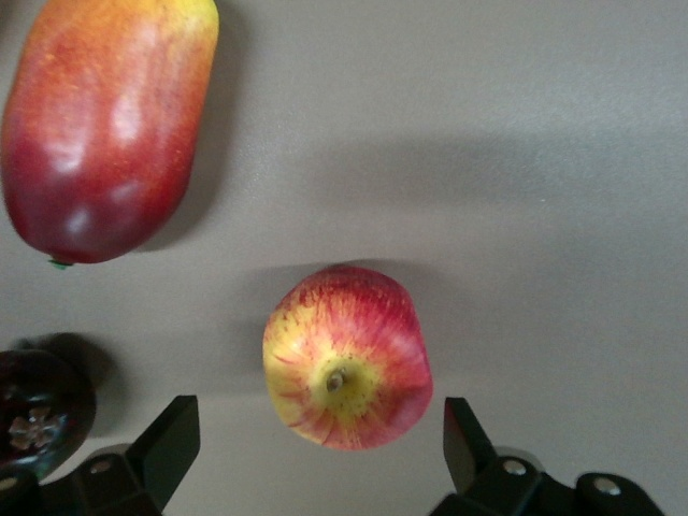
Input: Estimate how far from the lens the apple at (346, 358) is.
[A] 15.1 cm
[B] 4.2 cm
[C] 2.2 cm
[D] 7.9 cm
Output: A
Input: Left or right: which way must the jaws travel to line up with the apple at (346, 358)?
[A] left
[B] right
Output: B
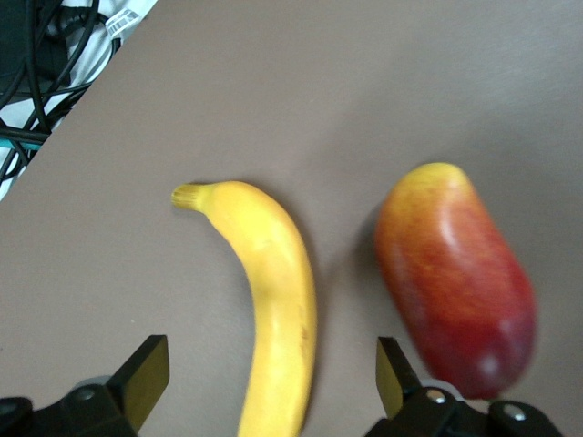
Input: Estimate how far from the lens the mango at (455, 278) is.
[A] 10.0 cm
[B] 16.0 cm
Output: B
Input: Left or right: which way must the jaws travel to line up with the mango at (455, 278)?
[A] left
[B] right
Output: B
